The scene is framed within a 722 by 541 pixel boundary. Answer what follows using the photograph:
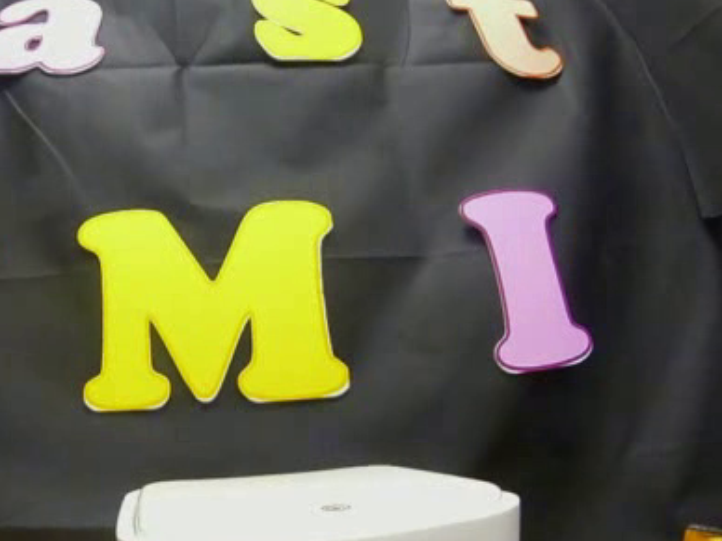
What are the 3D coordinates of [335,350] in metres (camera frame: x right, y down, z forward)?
(-0.032, 0.119, 0.785)

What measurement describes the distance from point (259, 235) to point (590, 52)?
2.359 feet

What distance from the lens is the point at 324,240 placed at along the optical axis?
2.703ft

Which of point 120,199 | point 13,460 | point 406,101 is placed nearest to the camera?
point 13,460

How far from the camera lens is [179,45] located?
2.873 feet

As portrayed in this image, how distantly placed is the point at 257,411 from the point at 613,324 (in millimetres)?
550

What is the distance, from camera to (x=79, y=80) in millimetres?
801

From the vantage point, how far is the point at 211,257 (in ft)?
2.532

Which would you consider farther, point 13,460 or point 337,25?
point 337,25

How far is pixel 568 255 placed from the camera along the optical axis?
867mm

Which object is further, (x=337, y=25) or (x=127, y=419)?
(x=337, y=25)

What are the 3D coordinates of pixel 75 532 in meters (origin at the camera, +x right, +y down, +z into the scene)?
(-0.335, 0.371, 0.605)

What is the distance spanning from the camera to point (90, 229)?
727mm

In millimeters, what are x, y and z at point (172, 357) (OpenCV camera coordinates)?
(-237, 126, 716)

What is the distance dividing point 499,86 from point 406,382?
1.885 feet

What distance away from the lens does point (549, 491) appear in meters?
0.798

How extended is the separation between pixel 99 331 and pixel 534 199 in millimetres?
664

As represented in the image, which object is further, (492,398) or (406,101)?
(406,101)

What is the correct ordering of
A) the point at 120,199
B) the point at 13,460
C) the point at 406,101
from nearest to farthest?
1. the point at 13,460
2. the point at 120,199
3. the point at 406,101

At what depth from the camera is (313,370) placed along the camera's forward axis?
76.8 cm

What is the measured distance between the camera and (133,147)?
79.3 cm

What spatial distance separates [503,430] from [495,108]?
561 mm

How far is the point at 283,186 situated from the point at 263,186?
0.029 metres
